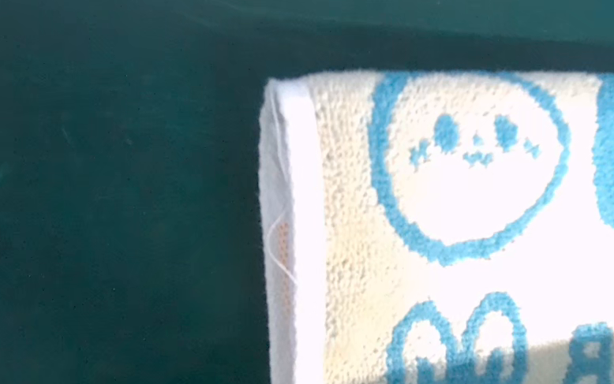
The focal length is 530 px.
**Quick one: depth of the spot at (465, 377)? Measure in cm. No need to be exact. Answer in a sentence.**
The spot at (465, 377) appears at a camera distance of 11 centimeters.

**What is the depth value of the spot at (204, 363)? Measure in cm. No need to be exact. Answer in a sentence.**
The spot at (204, 363) is at a depth of 13 centimeters.

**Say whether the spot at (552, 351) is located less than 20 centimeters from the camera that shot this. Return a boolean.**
True

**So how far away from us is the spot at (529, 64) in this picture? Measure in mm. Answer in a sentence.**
From the viewpoint of this photo, the spot at (529, 64) is 143 millimeters away.

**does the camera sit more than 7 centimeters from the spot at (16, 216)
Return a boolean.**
True

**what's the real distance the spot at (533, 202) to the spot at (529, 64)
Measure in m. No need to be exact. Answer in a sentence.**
The spot at (529, 64) lies at a distance from the spot at (533, 202) of about 0.05 meters.

